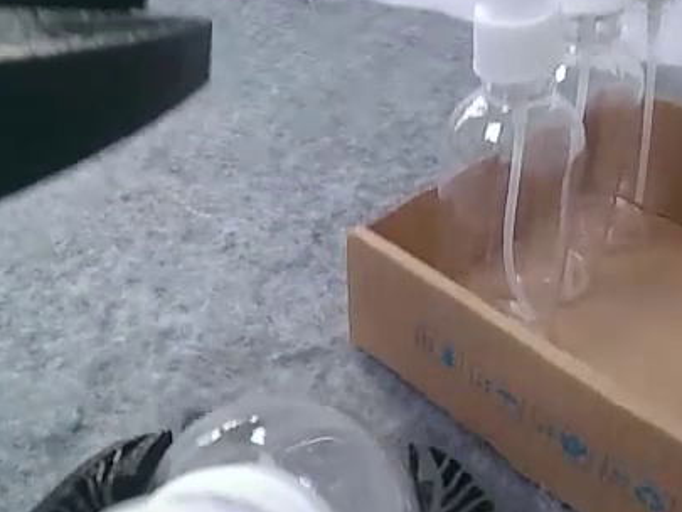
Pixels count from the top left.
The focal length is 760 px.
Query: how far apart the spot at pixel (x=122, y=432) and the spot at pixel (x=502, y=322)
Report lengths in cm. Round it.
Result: It comes to 13 centimetres.
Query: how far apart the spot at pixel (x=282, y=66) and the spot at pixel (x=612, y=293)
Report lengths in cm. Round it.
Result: It comes to 27 centimetres.
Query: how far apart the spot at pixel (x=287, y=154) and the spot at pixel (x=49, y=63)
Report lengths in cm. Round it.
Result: It comes to 30 centimetres.
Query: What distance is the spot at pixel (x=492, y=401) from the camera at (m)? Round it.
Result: I'd say 0.24 metres.
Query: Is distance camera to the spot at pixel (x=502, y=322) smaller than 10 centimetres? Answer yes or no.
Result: no
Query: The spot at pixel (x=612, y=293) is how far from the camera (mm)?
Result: Close to 300 millimetres.
